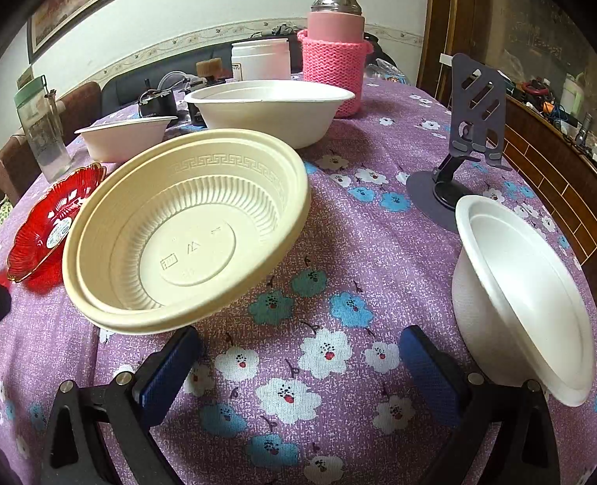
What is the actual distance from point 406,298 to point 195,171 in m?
0.165

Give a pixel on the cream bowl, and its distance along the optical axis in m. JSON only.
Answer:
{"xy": [186, 229], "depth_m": 0.154}

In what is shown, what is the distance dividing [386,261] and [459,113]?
0.385ft

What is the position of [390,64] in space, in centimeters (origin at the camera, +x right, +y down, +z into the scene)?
(42.4, -84.2, 83.8)

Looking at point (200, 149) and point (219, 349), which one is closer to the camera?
point (219, 349)

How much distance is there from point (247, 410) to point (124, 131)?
259mm

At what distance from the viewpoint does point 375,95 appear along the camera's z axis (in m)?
0.356

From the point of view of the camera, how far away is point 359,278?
0.130 metres

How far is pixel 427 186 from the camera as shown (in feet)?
0.616

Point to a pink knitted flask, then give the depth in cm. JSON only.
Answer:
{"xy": [332, 53], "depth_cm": 20.6}

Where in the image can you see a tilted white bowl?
[519, 296]

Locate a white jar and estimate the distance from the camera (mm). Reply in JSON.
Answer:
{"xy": [261, 59], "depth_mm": 248}

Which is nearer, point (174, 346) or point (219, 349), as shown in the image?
point (174, 346)

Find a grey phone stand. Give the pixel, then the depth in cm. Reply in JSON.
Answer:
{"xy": [466, 143], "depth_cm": 13.0}

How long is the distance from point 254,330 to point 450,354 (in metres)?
0.104

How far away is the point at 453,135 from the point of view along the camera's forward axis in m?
0.128

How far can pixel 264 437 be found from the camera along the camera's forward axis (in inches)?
3.07

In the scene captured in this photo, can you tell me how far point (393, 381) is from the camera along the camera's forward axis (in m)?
0.093

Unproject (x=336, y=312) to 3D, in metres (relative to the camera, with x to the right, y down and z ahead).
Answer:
(0.019, 0.035, 0.118)

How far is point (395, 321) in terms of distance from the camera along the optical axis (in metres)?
0.113

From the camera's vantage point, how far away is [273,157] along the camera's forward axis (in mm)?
144

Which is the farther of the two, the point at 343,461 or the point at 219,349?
the point at 219,349
